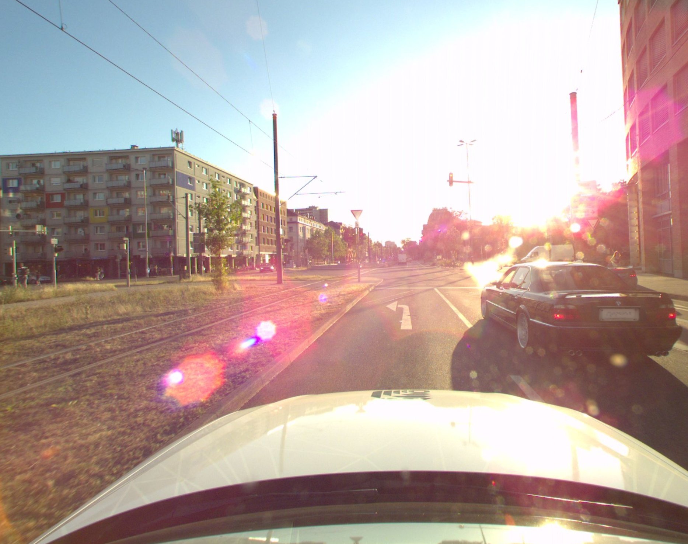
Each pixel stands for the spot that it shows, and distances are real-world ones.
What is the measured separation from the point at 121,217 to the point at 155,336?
64.3 meters

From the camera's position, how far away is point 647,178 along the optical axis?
66.5 feet

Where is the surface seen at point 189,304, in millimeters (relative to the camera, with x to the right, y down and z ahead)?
(-5699, 1188, 14713)

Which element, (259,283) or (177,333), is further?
(259,283)

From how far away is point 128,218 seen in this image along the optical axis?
64.5m

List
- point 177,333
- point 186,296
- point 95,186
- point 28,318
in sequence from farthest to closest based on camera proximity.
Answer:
point 95,186
point 186,296
point 28,318
point 177,333

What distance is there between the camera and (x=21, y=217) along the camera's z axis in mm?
68318

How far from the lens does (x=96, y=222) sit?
65739 mm

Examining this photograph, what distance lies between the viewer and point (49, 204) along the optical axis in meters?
67.4

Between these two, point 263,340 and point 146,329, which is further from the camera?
point 146,329

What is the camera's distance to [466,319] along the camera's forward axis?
8186 mm

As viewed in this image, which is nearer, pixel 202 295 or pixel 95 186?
pixel 202 295

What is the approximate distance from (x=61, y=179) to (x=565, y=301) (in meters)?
80.9

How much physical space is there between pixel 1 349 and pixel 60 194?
72.4 m

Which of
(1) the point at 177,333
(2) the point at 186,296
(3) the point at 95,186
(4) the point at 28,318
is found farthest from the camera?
(3) the point at 95,186

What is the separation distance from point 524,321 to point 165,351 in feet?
19.4

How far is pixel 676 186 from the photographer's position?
15938mm

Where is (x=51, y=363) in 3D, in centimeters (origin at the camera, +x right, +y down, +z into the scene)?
(-479, 148, 685)

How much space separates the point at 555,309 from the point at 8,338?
11.4 metres

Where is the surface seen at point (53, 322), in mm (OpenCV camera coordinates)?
(-7972, 1360, 11437)

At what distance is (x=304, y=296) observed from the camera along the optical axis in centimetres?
1509

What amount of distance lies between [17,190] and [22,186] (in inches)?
40.1

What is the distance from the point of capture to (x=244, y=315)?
1091 cm
